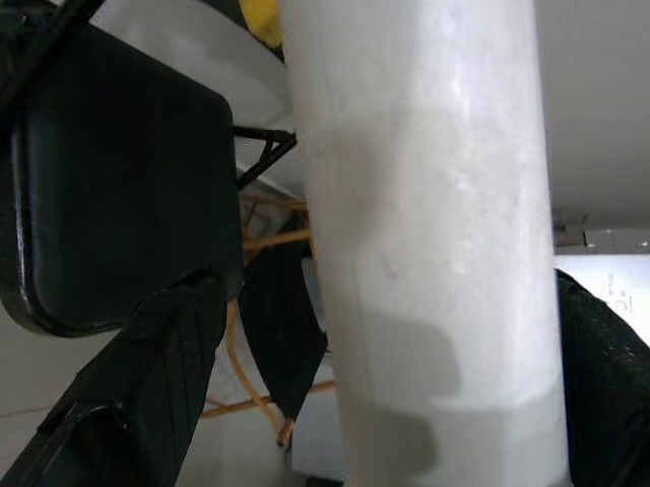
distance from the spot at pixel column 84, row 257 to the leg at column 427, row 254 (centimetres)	49.8
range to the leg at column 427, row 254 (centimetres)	6.1
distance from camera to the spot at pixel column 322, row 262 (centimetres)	7.3
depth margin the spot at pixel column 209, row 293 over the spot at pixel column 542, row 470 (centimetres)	2.9
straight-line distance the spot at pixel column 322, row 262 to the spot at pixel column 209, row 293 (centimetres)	3.3
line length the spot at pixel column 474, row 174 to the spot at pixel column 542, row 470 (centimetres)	4.7
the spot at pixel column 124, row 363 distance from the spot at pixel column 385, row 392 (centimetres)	4.3
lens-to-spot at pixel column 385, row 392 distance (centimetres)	6.8
